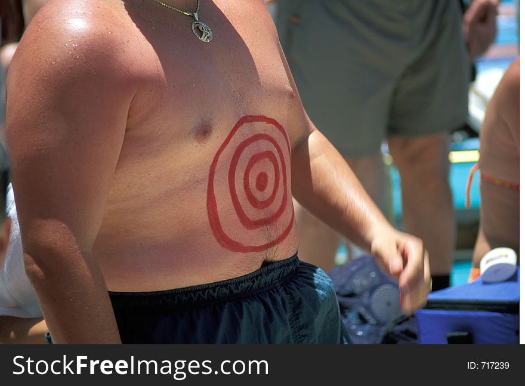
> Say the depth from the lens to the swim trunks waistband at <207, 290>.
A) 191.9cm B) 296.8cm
A
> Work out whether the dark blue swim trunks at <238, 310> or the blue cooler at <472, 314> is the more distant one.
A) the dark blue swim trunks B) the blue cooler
B
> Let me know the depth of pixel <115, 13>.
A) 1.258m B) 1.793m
B
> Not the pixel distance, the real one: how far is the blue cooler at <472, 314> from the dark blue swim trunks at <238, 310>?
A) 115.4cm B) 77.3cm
B
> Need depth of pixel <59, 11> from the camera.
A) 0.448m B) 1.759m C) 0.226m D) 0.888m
B
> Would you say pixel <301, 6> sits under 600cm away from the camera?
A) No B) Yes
B
